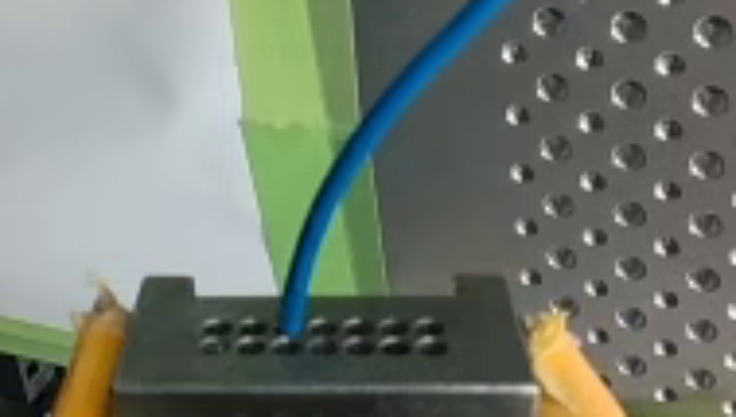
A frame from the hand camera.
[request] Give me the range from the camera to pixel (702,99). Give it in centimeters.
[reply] Pixel (702,99) sits about 30.6 cm away.
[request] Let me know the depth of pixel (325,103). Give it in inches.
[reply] I'd estimate 13.8 in.
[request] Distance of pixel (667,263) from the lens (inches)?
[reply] Its depth is about 13.4 in.
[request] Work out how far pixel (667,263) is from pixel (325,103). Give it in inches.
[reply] I get 4.3 in.
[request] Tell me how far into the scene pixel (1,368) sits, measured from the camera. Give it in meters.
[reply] It's 0.954 m away.
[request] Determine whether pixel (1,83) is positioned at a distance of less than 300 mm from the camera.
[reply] No
